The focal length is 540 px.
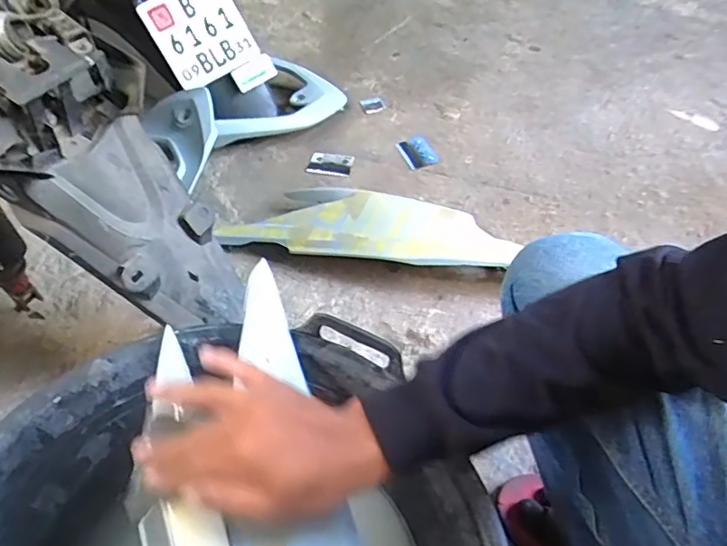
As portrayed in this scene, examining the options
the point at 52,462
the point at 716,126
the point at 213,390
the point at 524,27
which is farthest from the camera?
the point at 524,27

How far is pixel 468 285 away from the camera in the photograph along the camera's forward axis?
0.886 meters

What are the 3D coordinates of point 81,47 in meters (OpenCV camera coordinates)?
(-0.293, -0.234, 0.563)

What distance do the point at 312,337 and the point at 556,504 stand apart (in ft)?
1.002

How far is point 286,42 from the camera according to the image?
4.405 ft

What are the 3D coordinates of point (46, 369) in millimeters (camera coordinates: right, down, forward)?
(-473, 144, 809)

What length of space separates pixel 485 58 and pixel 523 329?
1065mm

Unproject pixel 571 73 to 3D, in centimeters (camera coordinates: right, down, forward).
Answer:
(47.2, -45.1, 122.7)

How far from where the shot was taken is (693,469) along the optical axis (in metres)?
0.412

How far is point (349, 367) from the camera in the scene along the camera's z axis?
1.766 feet

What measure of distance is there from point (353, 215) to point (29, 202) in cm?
48.3

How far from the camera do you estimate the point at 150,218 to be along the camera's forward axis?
2.119ft

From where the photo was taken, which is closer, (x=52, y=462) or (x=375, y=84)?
(x=52, y=462)

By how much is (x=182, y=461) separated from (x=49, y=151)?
1.332 ft

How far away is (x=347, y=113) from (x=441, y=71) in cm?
26.1

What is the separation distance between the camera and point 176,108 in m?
1.006

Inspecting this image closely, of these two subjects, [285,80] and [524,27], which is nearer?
[285,80]

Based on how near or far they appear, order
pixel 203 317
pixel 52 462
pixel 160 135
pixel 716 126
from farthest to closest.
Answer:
1. pixel 716 126
2. pixel 160 135
3. pixel 203 317
4. pixel 52 462

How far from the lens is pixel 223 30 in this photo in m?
1.043

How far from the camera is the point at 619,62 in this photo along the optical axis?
129.4 centimetres

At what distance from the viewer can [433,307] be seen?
87.2 cm

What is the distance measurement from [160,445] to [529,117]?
40.50 inches

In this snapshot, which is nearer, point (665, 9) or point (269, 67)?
point (269, 67)
